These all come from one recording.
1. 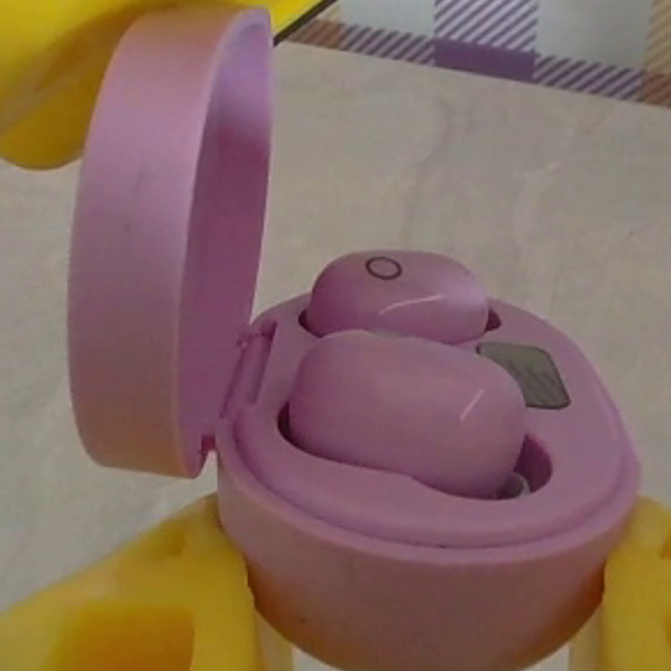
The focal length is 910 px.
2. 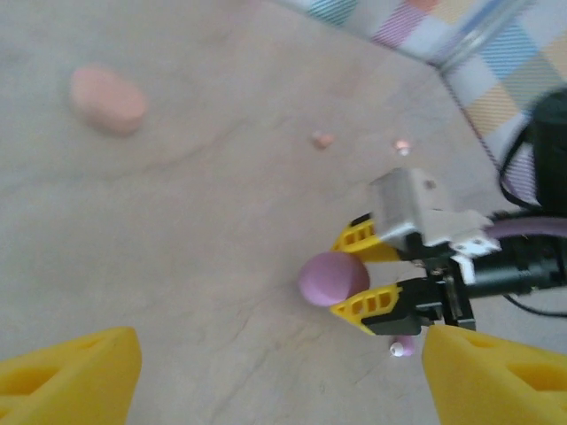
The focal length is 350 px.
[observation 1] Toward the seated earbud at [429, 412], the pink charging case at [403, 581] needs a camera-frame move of 0.2 centimetres right, 1.1 centimetres up and 0.6 centimetres forward.
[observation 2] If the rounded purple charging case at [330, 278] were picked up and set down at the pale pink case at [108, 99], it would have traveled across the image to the left.
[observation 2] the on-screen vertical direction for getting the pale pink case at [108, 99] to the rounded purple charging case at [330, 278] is down
